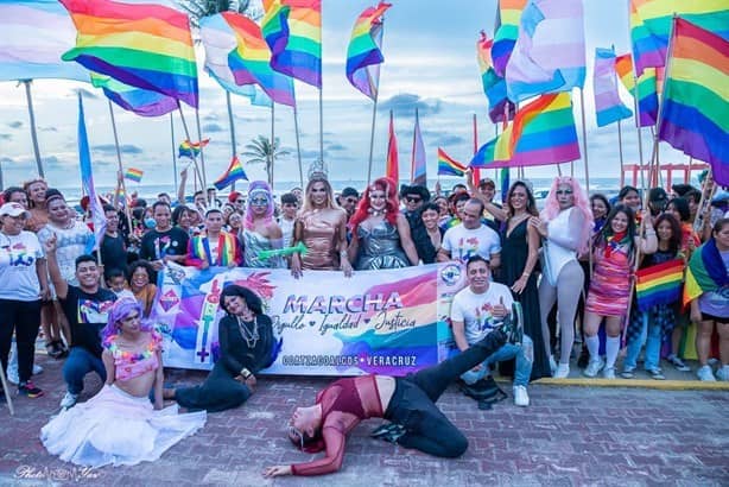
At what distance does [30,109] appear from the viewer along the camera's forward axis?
6.97 m

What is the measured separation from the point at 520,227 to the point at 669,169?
60.6 feet

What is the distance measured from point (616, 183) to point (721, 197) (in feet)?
261

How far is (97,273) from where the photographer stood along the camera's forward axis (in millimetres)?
5254

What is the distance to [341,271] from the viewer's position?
18.4 feet

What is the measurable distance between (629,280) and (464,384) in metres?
2.09

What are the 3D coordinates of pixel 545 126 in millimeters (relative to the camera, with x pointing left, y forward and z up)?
(-2058, 5727, 1330)

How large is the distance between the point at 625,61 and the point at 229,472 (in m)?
7.88

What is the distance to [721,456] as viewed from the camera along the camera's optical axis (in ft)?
12.4

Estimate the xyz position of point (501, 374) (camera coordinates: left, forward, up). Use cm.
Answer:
(-150, 550, -143)

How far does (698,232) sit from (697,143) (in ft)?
5.47

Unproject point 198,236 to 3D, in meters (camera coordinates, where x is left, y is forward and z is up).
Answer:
(2.00, 6.09, 0.08)

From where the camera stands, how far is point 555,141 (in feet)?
18.7

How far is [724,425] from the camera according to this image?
14.1 feet

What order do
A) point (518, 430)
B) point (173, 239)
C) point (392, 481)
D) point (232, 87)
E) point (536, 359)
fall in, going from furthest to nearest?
point (232, 87)
point (173, 239)
point (536, 359)
point (518, 430)
point (392, 481)

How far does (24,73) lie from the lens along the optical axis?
5.46m

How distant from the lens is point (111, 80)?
759 cm

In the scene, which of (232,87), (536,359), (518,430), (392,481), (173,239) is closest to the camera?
(392,481)

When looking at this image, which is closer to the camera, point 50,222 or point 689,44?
point 689,44

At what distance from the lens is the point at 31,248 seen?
499 cm

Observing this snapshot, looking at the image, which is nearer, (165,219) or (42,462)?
(42,462)

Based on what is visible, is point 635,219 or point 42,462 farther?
point 635,219

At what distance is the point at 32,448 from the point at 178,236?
115 inches
